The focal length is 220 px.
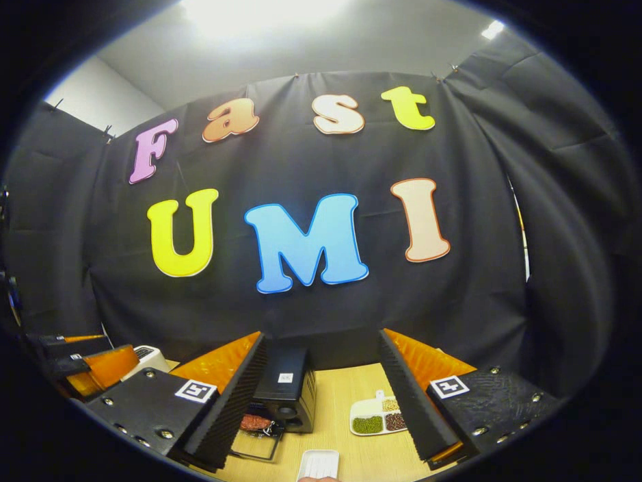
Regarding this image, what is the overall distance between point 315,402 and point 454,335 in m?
0.54

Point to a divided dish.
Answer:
(376, 415)

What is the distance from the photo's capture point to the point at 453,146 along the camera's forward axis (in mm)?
698

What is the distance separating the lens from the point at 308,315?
0.64m

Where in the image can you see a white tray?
(318, 464)

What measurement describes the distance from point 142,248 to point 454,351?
4.074 feet

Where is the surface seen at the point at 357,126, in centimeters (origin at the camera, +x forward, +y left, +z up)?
(71.4, -13.7, 48.7)

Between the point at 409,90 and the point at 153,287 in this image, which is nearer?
the point at 153,287

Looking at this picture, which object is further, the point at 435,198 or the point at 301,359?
the point at 435,198

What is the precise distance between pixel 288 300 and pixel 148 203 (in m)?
0.67

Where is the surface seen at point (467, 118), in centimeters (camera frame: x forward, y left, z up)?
(68.2, -67.2, 64.0)

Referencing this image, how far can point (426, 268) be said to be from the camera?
65.6 centimetres

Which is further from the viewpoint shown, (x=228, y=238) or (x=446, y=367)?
(x=228, y=238)

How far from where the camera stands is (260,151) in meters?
0.68

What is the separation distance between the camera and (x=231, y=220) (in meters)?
0.65

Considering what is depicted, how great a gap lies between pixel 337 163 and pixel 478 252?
612 mm

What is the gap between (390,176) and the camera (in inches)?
27.28

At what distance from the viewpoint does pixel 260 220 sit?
2.152 ft

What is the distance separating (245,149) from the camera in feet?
2.19
